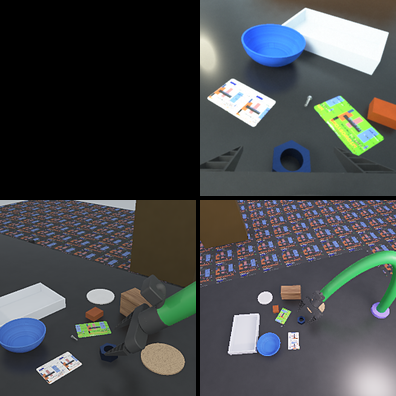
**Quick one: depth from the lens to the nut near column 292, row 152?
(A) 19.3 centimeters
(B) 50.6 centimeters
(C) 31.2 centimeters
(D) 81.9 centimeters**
A

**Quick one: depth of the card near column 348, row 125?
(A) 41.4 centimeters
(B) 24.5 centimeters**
B

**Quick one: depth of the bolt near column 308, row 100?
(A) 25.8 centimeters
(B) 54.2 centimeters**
A

